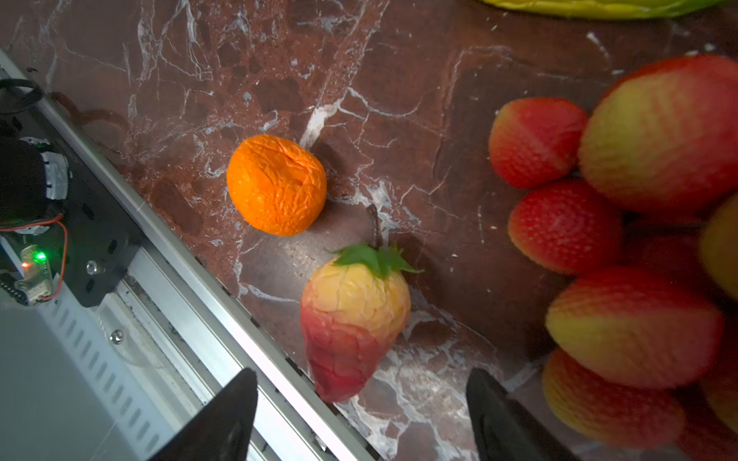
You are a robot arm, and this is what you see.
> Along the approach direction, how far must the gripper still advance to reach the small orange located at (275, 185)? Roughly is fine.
57 millimetres
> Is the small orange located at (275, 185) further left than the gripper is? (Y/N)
Y
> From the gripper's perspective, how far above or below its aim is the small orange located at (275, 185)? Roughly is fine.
51 millimetres up
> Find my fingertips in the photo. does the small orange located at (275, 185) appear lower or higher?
higher
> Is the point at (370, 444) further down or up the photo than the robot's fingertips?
down
